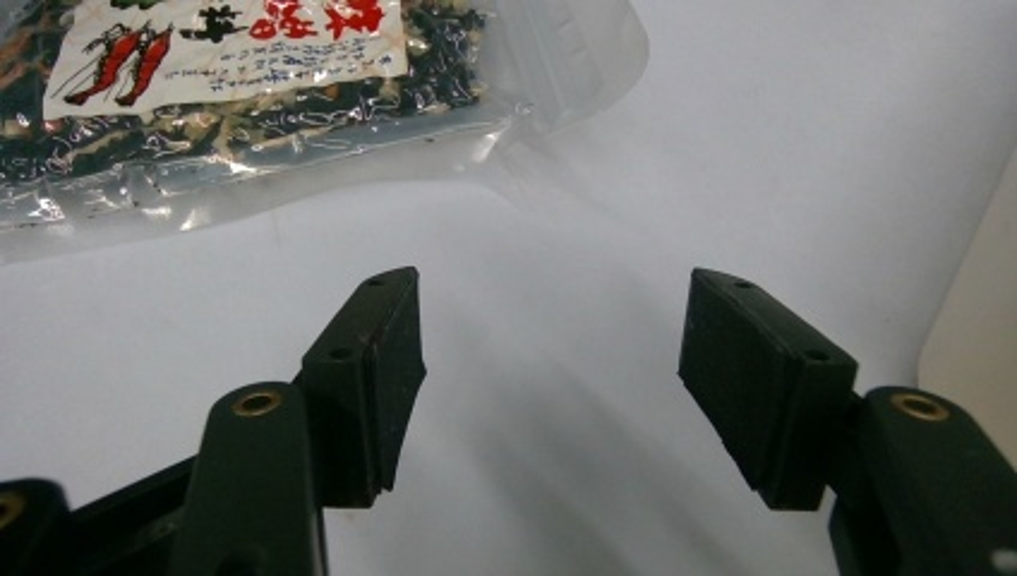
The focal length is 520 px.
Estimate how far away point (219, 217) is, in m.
0.17
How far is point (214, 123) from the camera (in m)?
0.16
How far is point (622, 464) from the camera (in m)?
0.12
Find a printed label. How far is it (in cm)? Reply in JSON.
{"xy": [154, 54], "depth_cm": 17.9}
